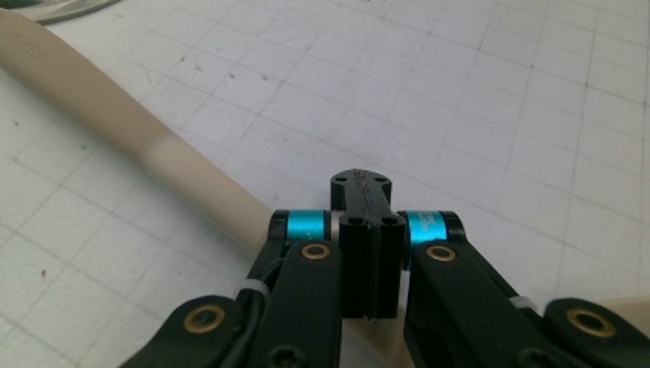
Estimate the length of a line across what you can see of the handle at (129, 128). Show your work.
Physical size: about 1.8 cm
Opposite edges: (116, 147), (145, 108)
Size in the image = sqrt((145 - 116)^2 + (147 - 108)^2) = 49 px
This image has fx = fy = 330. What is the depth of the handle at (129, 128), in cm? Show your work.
Depth = focal length * physical size / size in the image = 330 * 1.8 / 49 = 12.1 cm
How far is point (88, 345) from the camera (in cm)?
9.5
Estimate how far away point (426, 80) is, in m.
0.145
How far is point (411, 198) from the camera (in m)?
0.119
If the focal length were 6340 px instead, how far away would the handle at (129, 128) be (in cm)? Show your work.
Depth = focal length * physical size / size in the image = 6340 * 1.8 / 49 = 232.9 cm
